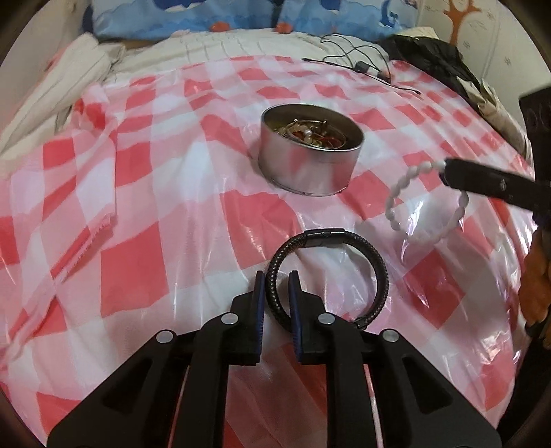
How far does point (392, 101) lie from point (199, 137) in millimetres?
348

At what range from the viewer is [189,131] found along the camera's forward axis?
0.181 metres

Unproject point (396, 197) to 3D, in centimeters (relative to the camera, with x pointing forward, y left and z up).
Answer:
(17.4, -11.4, 2.5)

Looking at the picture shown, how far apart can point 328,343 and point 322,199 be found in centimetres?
12.8

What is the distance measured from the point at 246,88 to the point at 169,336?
1.147ft

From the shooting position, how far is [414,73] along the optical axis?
0.489 metres

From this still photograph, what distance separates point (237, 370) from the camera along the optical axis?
8.9cm

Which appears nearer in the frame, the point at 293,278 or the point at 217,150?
the point at 293,278

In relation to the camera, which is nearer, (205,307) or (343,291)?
(205,307)

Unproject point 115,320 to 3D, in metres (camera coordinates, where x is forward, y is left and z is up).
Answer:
(0.092, 0.095, -0.057)

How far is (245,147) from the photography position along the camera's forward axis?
0.202 m

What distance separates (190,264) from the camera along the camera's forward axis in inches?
4.44

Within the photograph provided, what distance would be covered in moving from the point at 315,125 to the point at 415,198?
0.131m

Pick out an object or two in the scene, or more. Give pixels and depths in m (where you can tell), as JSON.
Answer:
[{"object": "black braided bracelet", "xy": [367, 252]}, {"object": "charger", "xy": [362, 65], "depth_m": 0.508}, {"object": "red-and-white checked sheet", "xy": [137, 261], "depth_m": 0.116}, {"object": "round silver tin", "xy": [310, 155], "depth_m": 0.152}]

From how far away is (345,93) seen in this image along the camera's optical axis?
1.035 feet

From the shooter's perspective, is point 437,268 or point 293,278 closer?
point 293,278

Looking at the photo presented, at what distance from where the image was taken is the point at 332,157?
0.152 metres

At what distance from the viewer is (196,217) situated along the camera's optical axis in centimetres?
12.7
